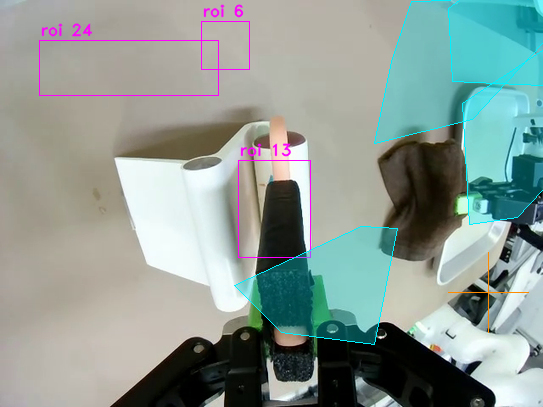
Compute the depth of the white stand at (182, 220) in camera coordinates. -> 209 millimetres.
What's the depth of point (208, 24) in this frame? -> 205 millimetres.
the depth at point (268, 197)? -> 160 millimetres.
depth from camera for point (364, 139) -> 325 millimetres.
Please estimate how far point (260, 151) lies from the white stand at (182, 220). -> 73 millimetres.
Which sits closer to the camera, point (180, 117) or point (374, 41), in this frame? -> Point (180, 117).
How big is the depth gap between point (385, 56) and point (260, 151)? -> 80 millimetres.
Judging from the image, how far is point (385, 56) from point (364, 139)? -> 99 millimetres.
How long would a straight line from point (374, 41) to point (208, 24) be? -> 177 millimetres.
